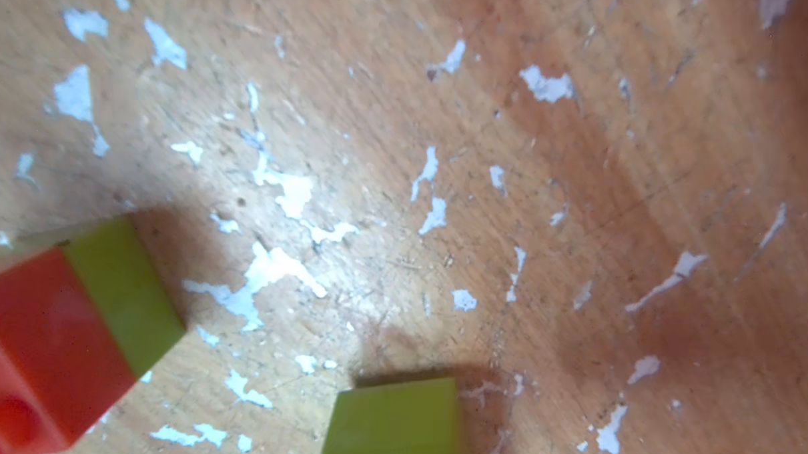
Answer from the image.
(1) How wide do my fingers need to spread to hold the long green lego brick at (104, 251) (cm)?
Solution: 1.5 centimeters.
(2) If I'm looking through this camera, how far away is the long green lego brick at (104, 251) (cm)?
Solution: 9.7 centimeters.
